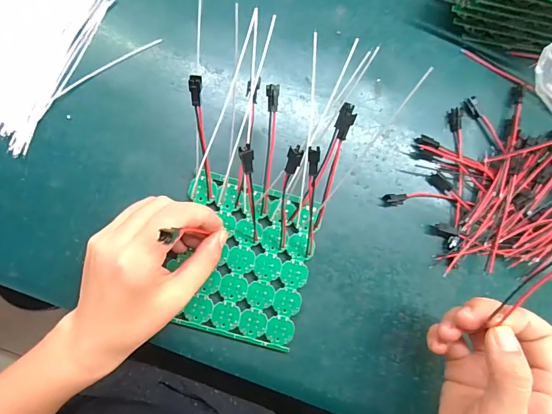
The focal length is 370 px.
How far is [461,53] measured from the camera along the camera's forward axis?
1.121 feet

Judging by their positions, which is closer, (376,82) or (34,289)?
(34,289)

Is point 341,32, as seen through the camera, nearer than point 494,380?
No

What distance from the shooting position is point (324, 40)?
32.4 cm

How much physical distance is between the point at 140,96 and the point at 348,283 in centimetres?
23.0

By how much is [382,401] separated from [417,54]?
0.294 meters

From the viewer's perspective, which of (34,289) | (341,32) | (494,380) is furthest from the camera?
(341,32)

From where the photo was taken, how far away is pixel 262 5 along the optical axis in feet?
1.060

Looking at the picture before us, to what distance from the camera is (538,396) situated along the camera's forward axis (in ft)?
0.749

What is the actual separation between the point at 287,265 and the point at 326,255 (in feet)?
0.114

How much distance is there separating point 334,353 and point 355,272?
67mm

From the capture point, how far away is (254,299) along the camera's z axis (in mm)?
293

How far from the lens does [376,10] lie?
334 millimetres

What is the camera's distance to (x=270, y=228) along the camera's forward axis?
0.982ft

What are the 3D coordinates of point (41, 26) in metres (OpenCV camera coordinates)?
(-0.188, -0.145, 0.287)

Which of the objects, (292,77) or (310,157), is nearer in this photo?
(310,157)

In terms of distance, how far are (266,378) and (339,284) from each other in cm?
9.4

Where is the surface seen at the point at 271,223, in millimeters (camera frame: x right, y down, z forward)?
(-4, 13, 302)

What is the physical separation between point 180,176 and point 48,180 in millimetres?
106

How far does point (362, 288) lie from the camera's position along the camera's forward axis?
314mm

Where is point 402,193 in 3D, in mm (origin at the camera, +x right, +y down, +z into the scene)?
(104, -11, 319)

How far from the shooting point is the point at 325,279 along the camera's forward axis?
310 millimetres

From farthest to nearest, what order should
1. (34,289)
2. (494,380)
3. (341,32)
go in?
(341,32), (34,289), (494,380)
